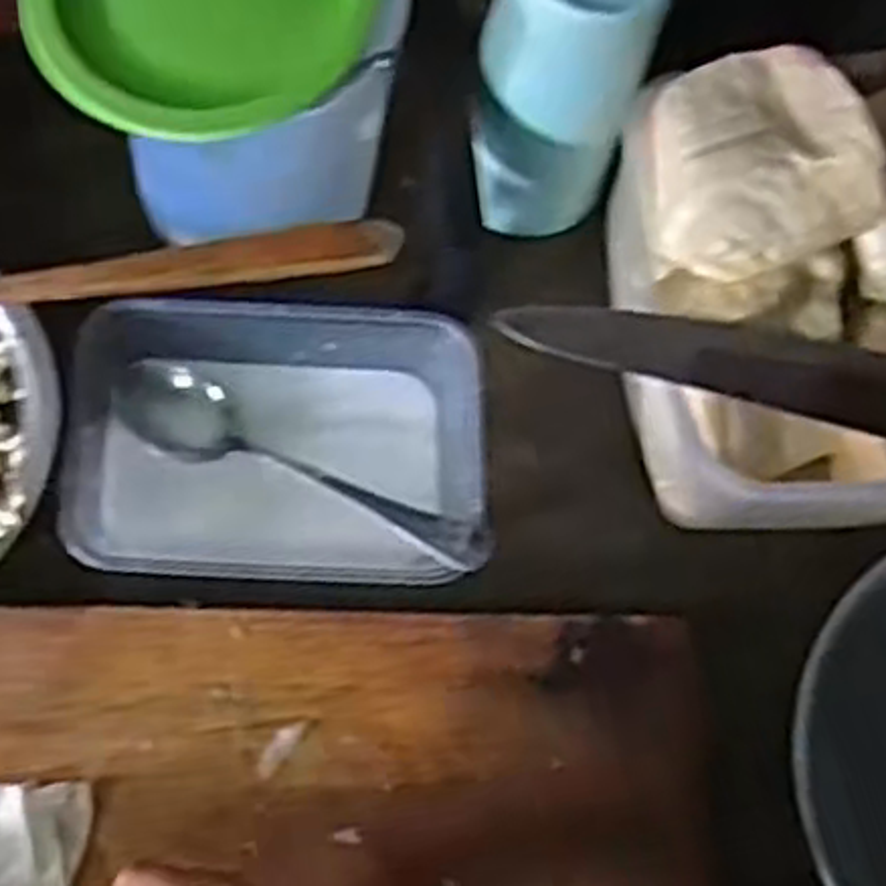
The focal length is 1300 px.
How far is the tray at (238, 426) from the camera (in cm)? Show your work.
Opposite edges: (66, 434), (485, 450)
True size ≈ 18.2 cm
Size in pixels = √((485 - 66)² + (450 - 434)²) = 419 px
Depth = focal length × true size / size in pixels = 1300 × 18.2 / 419 = 56.5 cm
